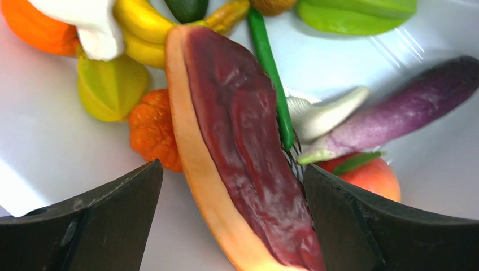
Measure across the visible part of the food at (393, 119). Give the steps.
True span ≈ 3.4 cm
Opposite edges: (382, 101), (403, 135)
Apparent span = √((403 - 382)² + (135 - 101)²) = 40 px
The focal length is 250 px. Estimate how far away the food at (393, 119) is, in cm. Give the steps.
Depth = focal length · true span / apparent span = 250 · 3.4 / 40 = 21.2 cm
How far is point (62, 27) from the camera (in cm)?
20.4
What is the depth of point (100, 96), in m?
0.199
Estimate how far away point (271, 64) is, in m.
0.229
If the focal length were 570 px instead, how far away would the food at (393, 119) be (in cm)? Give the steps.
Depth = focal length · true span / apparent span = 570 · 3.4 / 40 = 48.5 cm
